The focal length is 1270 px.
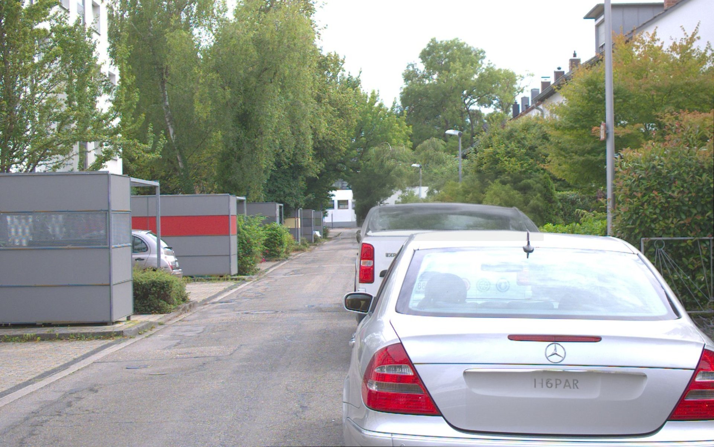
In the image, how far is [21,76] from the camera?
23589 millimetres

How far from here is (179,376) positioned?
42.7 feet

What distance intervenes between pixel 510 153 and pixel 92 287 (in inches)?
714

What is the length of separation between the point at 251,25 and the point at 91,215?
29.1 m

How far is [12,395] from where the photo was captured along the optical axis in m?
11.9

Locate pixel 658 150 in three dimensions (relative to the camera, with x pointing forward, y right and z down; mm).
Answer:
(18207, 4347, -973)

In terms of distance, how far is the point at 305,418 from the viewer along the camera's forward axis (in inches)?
391

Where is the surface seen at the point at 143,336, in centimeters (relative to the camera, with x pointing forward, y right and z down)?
(1793, -297, 164)

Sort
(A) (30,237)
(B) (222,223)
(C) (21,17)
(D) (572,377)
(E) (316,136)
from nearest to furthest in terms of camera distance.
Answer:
1. (D) (572,377)
2. (A) (30,237)
3. (C) (21,17)
4. (B) (222,223)
5. (E) (316,136)

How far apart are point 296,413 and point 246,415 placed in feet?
1.44

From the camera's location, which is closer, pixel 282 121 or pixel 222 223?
pixel 222 223

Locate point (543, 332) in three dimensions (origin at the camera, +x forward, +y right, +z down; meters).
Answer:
(5.40, 0.80, 0.48)

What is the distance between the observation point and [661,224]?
14.6 metres

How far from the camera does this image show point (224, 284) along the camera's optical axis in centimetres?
3260

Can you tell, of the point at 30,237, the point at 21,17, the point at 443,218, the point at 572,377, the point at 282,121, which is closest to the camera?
the point at 572,377

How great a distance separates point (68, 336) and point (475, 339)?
13.3 metres

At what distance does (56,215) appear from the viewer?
62.1 feet

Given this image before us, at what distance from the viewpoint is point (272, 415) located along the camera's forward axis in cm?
1025

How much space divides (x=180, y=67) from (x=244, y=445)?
4297cm

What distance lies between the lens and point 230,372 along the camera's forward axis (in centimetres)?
1309

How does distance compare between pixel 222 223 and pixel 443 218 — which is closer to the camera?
pixel 443 218

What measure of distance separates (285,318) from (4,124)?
24.2ft

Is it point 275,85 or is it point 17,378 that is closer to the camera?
point 17,378
